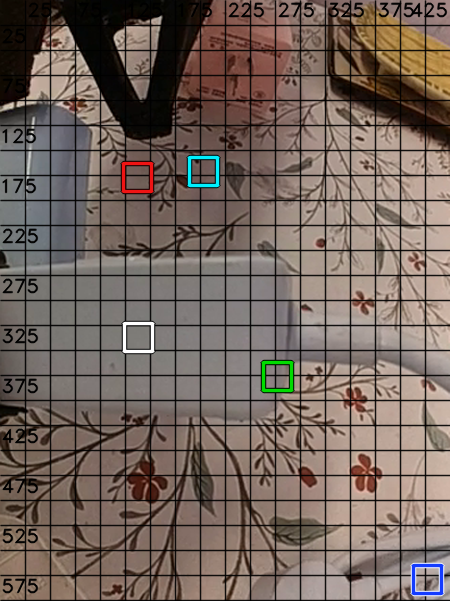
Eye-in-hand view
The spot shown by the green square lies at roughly 7 centimeters from the camera.
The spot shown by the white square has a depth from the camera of 7 centimeters.
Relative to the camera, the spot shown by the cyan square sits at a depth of 26 centimeters.
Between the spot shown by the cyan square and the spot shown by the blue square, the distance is 24 centimeters.
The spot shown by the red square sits 25 centimeters from the camera.
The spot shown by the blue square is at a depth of 15 centimeters.
